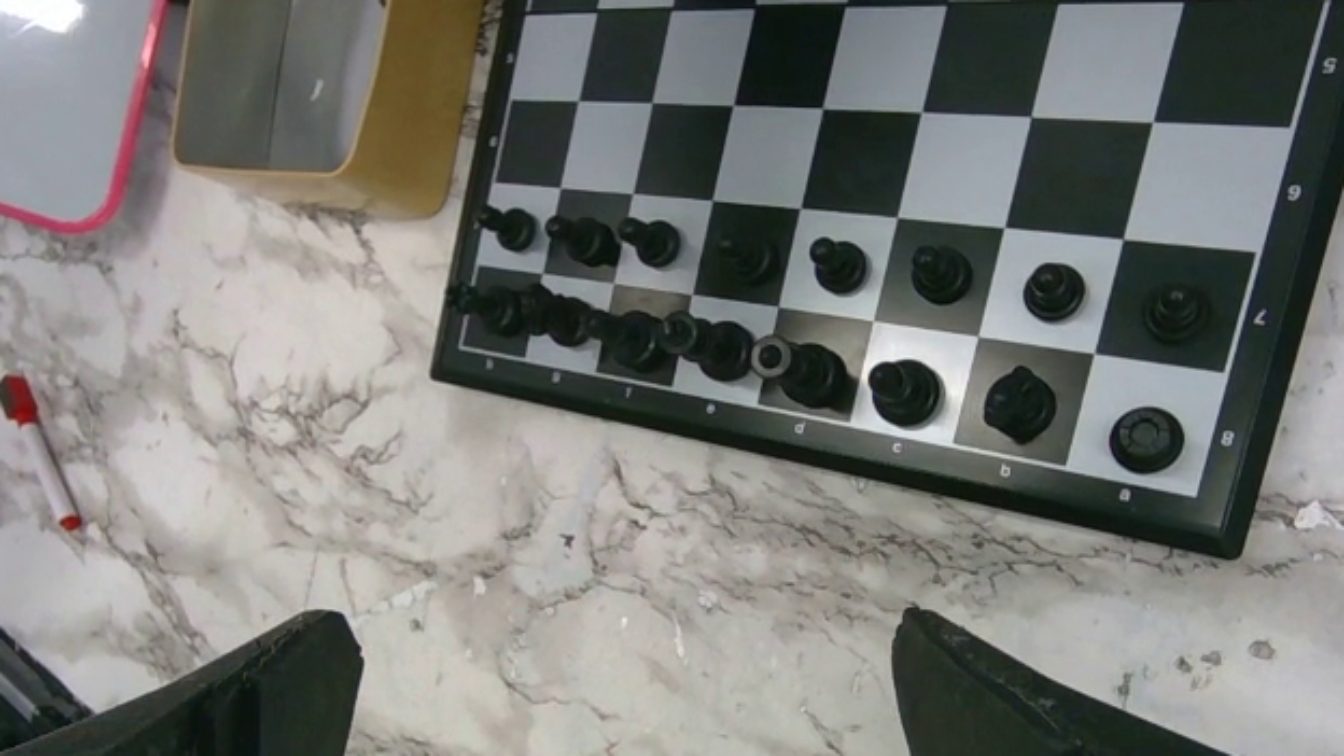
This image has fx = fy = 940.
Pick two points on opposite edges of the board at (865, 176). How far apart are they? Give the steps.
Actual span ≈ 28.1 cm
Opposite edges: (486, 92), (1317, 277)
Apparent span = √((1317 − 486)² + (277 − 92)²) = 851 px
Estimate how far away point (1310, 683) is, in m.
0.245
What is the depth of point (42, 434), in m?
0.530
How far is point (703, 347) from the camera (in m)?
0.282
